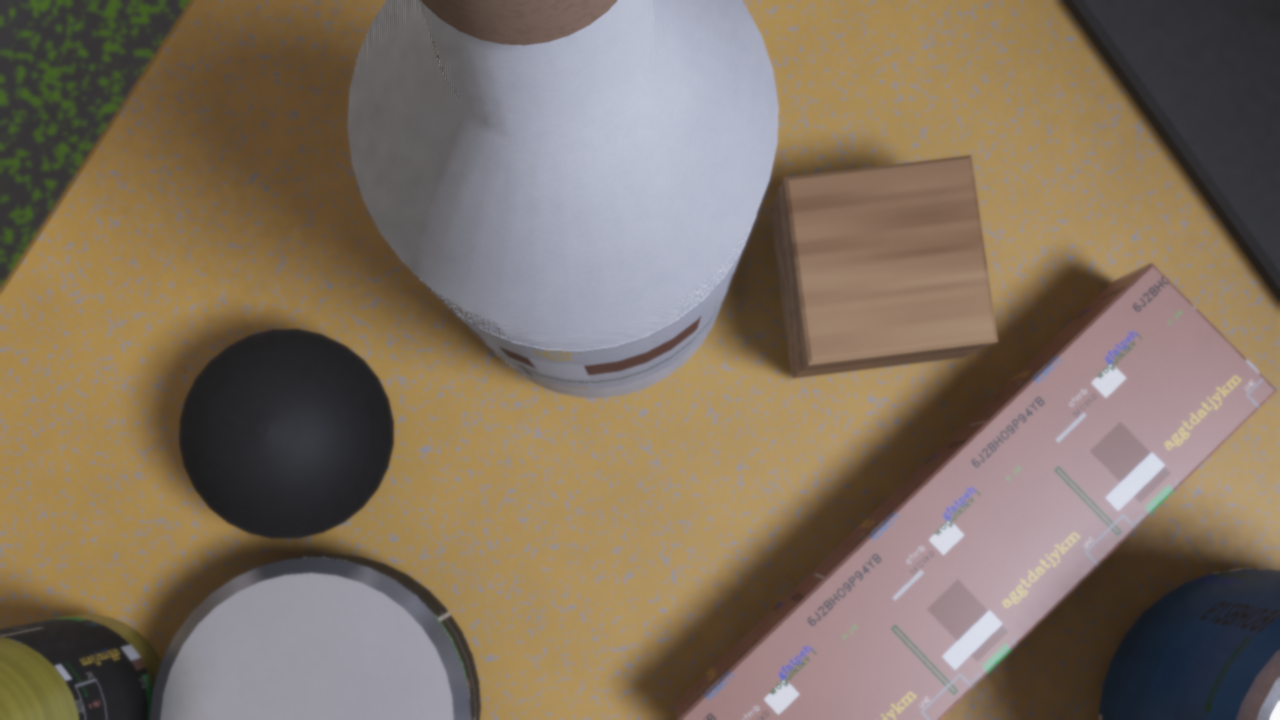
Depth estimate for the spot at pixel (x=1190, y=410), please. Round it.
Answer: around 43 cm
i need the depth for the cube at (x=882, y=266)
Round it.
Answer: around 42 cm
How far into the scene is the ball at (x=286, y=433), counting from the camera? Round it.
Answer: around 41 cm
The ball at (x=286, y=433) is how far from the cube at (x=882, y=266)? Round it.
Answer: around 16 cm
